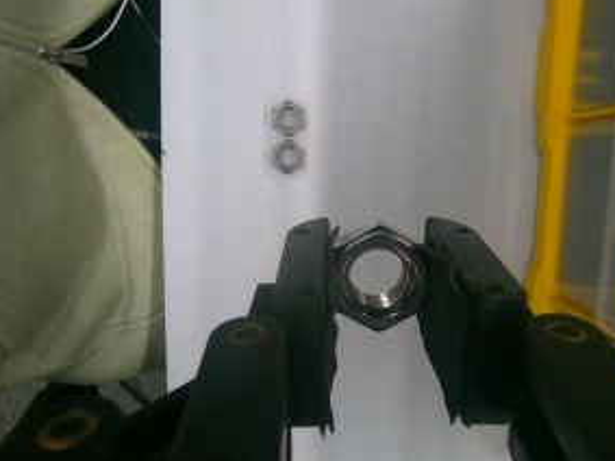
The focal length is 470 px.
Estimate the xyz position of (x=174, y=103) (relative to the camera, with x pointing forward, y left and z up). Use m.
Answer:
(0.316, 0.087, 0.084)

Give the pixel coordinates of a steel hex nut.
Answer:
(377, 281)

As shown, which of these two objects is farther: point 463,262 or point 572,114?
point 572,114

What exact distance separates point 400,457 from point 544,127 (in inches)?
10.23

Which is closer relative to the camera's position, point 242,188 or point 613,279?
point 613,279

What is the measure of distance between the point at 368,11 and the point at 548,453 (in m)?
0.303

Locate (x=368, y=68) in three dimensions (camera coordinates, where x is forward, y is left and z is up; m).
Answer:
(0.314, -0.041, 0.109)

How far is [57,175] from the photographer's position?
31.6 cm

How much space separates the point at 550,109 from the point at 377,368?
214 millimetres

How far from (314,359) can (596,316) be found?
10.07 inches

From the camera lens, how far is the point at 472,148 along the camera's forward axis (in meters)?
0.322

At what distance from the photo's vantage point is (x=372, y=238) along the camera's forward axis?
9.2cm

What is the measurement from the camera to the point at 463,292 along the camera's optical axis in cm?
7.7

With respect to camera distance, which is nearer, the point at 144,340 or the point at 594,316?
the point at 594,316

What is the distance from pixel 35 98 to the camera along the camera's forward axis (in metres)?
0.296

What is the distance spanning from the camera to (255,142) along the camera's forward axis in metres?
0.320

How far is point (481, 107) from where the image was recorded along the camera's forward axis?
0.319 m

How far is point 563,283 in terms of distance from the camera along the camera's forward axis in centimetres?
30.2
